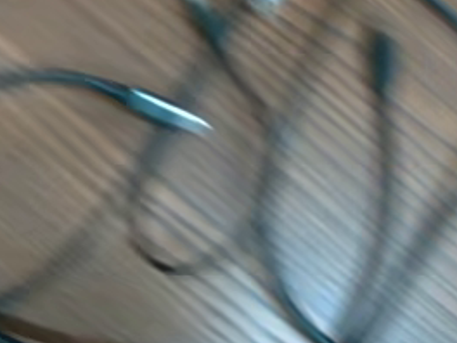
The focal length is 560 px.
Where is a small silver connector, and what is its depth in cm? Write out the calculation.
Location: (144, 103)
Endpoints: (127, 94), (203, 132)
Size in the image = √((203 − 127)² + (132 − 94)²) = 85 px
Real size ≈ 3.8 cm
Distance from the camera = focal length × real size ÷ size in the image = 560 × 3.8 ÷ 85 = 25.0 cm
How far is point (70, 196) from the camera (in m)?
0.24
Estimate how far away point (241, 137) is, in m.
0.26
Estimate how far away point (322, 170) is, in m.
0.27
